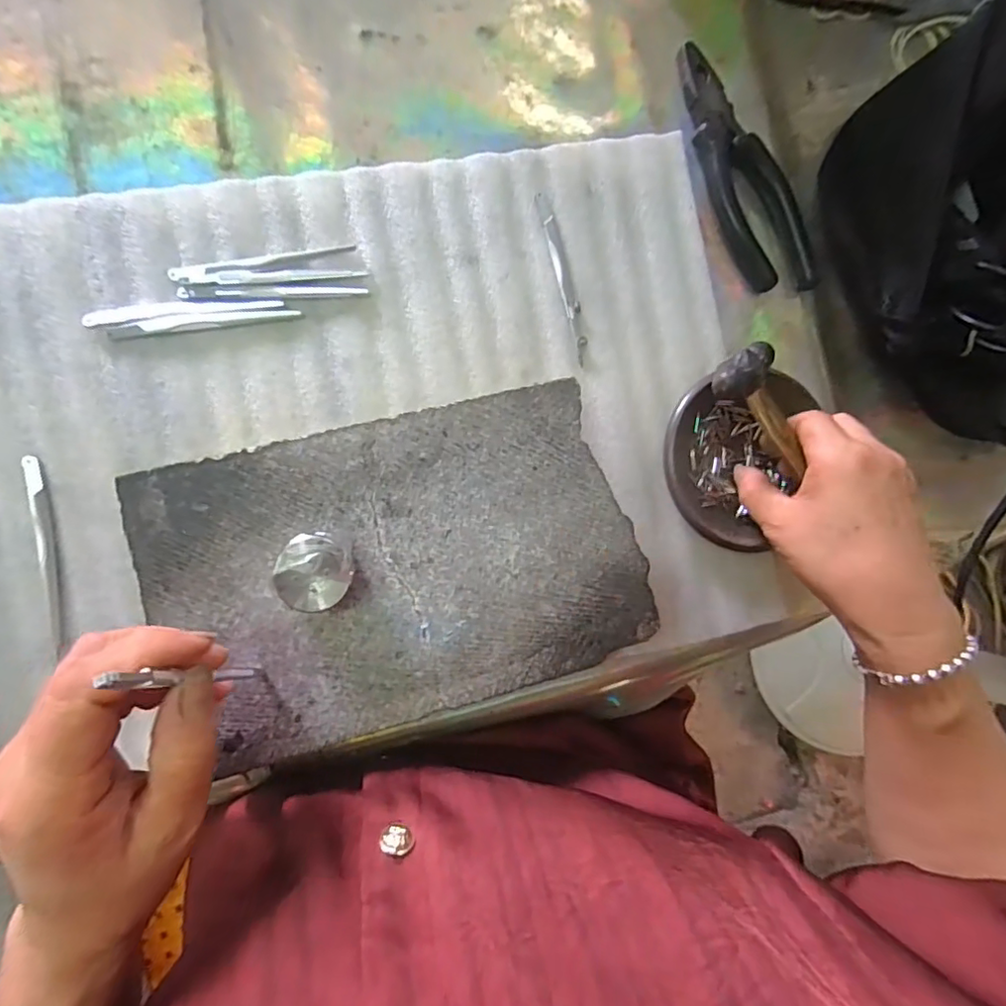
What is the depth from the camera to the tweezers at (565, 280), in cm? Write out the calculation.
Edge pixels: (540, 193), (585, 362)
Physical size across the view ~ 10.9 cm
Apparent size = sqrt((585 - 540)**2 + (362 - 193)**2) = 175 px
Focal length ~ 560 px
Distance = focal length * physical size / apparent size = 560 * 10.9 / 175 = 34.9 cm
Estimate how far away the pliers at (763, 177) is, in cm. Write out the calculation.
Edge pixels: (688, 41), (774, 287)
Physical size across the view ~ 16.8 cm
Apparent size = sqrt((774 - 688)**2 + (287 - 41)**2) = 261 px
Distance = focal length * physical size / apparent size = 560 * 16.8 / 261 = 36.0 cm
